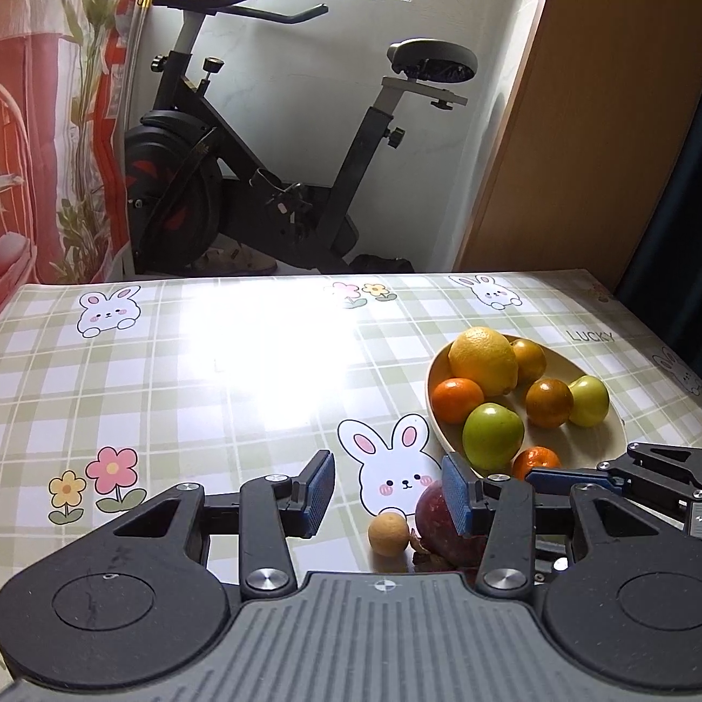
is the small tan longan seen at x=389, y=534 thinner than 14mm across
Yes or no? No.
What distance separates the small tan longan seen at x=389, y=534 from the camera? Its depth is about 22.0cm.
